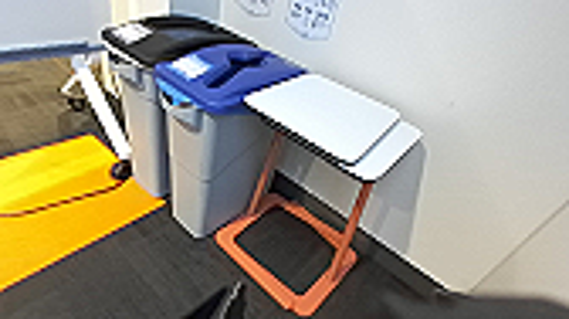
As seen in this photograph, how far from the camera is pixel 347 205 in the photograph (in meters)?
1.379

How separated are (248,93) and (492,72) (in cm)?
71.4

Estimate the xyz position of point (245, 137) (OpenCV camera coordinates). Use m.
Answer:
(-0.118, -0.103, 1.028)

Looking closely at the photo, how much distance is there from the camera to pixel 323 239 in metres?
1.389

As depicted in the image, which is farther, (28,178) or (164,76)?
(28,178)

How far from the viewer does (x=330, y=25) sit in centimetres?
111.7

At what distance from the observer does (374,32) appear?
1.035 m

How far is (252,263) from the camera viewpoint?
118.4 centimetres

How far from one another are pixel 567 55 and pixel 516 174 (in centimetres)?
34.7

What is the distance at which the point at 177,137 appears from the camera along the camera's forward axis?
100.6 centimetres

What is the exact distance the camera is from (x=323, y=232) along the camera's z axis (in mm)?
1420

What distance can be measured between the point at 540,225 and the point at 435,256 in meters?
0.367

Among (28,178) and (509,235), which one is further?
(28,178)

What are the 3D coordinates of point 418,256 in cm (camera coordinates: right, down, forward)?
(56.9, 36.4, 125.0)

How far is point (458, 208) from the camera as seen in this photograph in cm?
107.7

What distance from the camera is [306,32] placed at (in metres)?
1.183

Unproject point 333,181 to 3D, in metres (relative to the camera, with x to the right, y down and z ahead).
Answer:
(0.240, 0.061, 1.376)

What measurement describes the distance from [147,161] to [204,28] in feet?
1.906

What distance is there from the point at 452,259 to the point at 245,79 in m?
1.014

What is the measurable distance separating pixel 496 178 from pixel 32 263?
5.013ft
